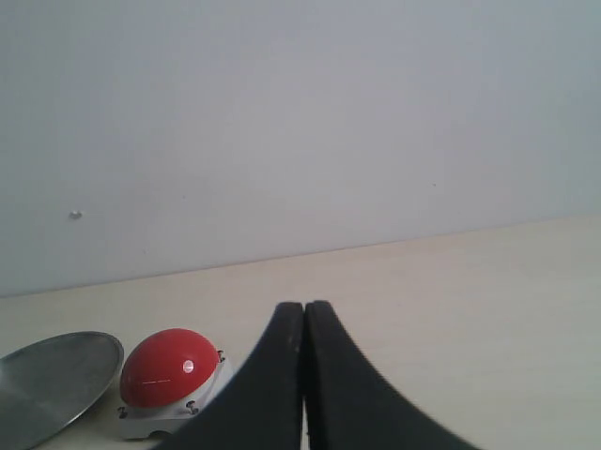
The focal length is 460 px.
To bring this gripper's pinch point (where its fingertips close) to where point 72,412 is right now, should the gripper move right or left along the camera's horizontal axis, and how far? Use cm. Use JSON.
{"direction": "left", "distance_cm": 22.1}

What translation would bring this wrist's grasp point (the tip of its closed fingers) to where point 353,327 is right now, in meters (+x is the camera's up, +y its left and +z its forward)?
(-0.097, -0.058, 0.383)

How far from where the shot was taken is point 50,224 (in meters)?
0.706

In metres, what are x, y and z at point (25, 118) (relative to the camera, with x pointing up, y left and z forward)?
(0.123, 0.377, 0.646)

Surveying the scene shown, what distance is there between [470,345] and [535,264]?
17.3cm

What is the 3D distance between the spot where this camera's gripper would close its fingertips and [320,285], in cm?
48.6

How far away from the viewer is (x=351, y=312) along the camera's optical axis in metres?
0.530

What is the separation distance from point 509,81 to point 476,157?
104 millimetres

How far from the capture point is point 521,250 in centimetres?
58.9

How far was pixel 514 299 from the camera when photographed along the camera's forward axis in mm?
498

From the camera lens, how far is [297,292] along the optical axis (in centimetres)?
59.6

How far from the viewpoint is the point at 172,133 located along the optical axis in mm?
641

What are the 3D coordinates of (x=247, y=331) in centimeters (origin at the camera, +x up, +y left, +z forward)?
(-14.3, 5.9, 53.3)

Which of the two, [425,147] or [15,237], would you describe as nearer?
[425,147]

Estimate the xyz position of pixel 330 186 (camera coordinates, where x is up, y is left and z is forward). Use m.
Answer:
(0.030, -0.045, 0.656)

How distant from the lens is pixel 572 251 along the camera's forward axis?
564mm

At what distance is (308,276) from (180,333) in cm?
23.6

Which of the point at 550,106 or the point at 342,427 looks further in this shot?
the point at 550,106

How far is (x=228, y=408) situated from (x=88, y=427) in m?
0.446

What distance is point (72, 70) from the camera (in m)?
0.616

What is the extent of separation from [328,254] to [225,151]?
0.690ft

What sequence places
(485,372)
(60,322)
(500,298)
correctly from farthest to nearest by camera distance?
(60,322) → (500,298) → (485,372)

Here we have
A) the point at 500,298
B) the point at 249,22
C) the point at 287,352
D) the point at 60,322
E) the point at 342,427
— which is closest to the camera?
the point at 342,427

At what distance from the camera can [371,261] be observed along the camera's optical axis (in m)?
0.638

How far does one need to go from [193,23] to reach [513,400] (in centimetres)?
53.2

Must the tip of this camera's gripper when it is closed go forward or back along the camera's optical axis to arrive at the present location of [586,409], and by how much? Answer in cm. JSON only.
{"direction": "forward", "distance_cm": 23.2}
